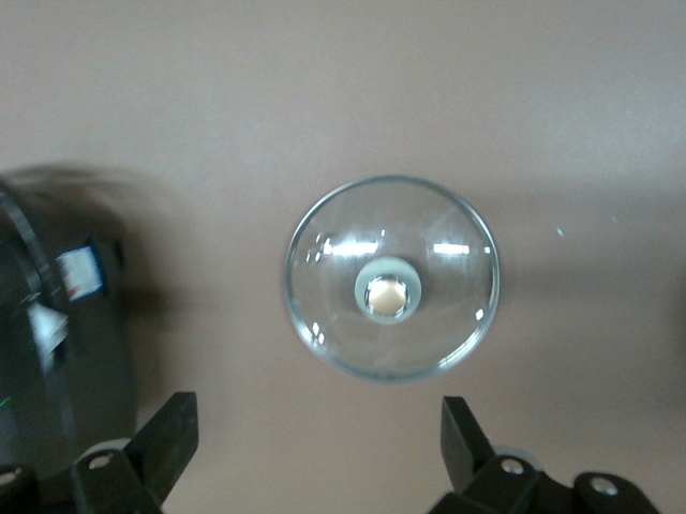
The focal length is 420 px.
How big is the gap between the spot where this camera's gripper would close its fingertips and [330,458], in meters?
0.410

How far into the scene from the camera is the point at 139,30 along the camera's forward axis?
44.4cm

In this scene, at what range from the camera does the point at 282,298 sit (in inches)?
19.30

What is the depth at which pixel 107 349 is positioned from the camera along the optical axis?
0.436m

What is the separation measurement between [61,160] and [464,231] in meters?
0.471

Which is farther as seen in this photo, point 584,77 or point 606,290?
point 606,290

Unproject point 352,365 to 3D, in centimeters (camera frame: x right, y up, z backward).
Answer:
(0.7, -12.5, -49.8)

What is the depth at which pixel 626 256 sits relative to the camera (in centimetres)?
44.1

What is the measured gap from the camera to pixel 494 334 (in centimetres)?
47.4

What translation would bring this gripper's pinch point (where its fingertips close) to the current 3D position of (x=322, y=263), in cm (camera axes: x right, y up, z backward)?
(-1.7, 6.0, -31.2)

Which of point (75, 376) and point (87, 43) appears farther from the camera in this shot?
point (87, 43)

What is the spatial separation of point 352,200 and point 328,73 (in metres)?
0.135

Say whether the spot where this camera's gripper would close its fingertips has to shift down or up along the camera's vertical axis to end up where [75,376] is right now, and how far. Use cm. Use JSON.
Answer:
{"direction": "down", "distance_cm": 4.6}

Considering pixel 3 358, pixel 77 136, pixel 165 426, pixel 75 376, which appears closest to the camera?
pixel 165 426

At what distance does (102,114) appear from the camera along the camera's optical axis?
1.528 ft

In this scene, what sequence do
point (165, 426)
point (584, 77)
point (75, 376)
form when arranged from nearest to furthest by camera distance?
point (165, 426) < point (75, 376) < point (584, 77)

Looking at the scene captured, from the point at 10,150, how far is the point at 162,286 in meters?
0.236

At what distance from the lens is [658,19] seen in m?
0.396

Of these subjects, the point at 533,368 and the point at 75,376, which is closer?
the point at 75,376

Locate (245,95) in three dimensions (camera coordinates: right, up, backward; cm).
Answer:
(-10.8, 17.9, -44.7)

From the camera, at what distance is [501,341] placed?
18.68 inches

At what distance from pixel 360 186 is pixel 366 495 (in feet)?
1.287

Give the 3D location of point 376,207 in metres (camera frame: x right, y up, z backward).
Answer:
(0.033, 0.060, -0.457)

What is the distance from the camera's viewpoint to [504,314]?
18.42 inches

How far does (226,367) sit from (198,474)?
0.545ft

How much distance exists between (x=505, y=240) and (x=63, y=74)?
0.524 m

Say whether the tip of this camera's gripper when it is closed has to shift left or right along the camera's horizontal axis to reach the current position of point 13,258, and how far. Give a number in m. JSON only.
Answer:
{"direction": "left", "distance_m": 0.267}
